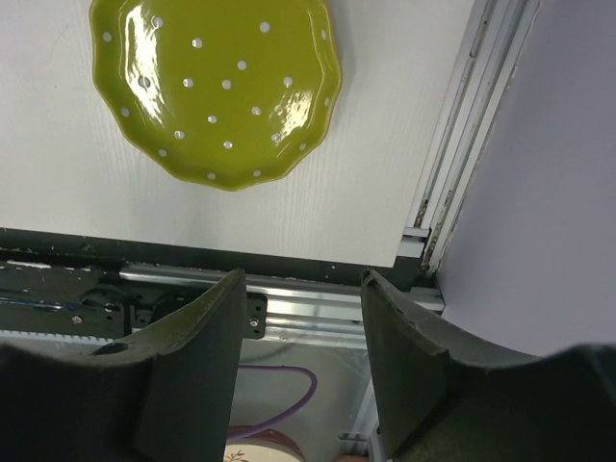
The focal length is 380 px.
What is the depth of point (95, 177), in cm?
36.7
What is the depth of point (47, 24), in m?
0.296
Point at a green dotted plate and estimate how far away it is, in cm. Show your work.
Position in the image: (221, 87)
Endpoints: (102, 95), (337, 95)
Apparent size = 337 - 102 = 235 px
True size ~ 19.1 cm
Depth = focal length * true size / apparent size = 380 * 19.1 / 235 = 30.9 cm
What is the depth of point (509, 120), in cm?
35.5
